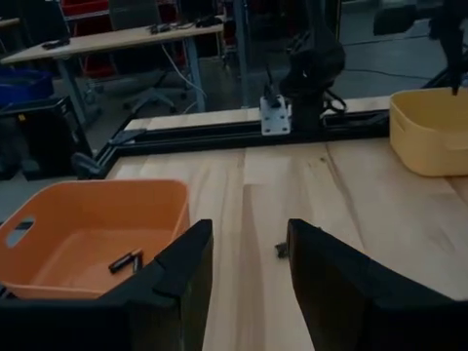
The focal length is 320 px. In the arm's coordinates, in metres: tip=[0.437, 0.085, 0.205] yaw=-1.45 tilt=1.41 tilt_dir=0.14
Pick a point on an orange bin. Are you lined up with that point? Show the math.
Orange bin: at (85, 234)
Where the gripper would land if lowered vertically: below the picture
Gap right in the picture ≈ -0.219 m
Gap up in the picture ≈ 0.250 m
Picture right, in the arm's axes = (cos(yaw), sin(yaw)) = (cos(-1.45), sin(-1.45)) = (0.121, -0.993)
Picture up, in the arm's axes = (-sin(yaw), cos(yaw)) = (0.993, 0.121)
Move = gap right × picture right + gap up × picture up = -0.219 × (0.121, -0.993) + 0.250 × (0.993, 0.121) = (0.222, 0.248) m
Target = tip + move = (0.437, 0.085) + (0.222, 0.248) = (0.659, 0.333) m
Distance to move = √(0.222² + 0.248²) = 0.333 m
Lined up (within 0.02 m)? 0.333 ≥ 0.02, so no
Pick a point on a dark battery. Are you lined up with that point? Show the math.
Dark battery: at (125, 261)
Where the gripper would land if lowered vertically: below the picture
Gap right in the picture ≈ -0.147 m
Gap up in the picture ≈ 0.190 m
Picture right, in the arm's axes = (cos(yaw), sin(yaw)) = (cos(-1.45), sin(-1.45)) = (0.121, -0.993)
Picture up, in the arm's axes = (-sin(yaw), cos(yaw)) = (0.993, 0.121)
Move = gap right × picture right + gap up × picture up = -0.147 × (0.121, -0.993) + 0.190 × (0.993, 0.121) = (0.171, 0.169) m
Target = tip + move = (0.437, 0.085) + (0.171, 0.169) = (0.608, 0.254) m
Distance to move = √(0.171² + 0.169²) = 0.240 m
Lined up (within 0.02 m)? 0.240 ≥ 0.02, so no
